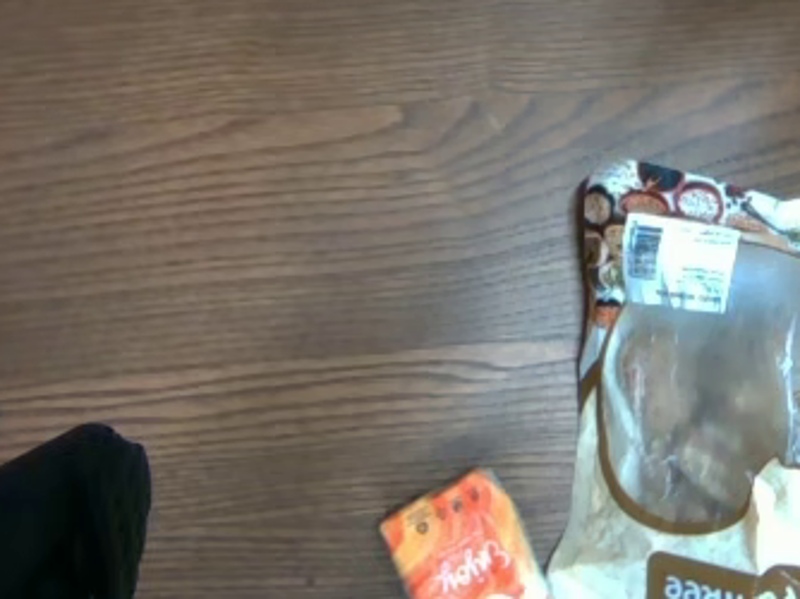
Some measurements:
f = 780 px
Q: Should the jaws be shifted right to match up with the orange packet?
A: No.
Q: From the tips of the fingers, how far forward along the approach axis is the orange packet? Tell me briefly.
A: Roughly 0.158 m.
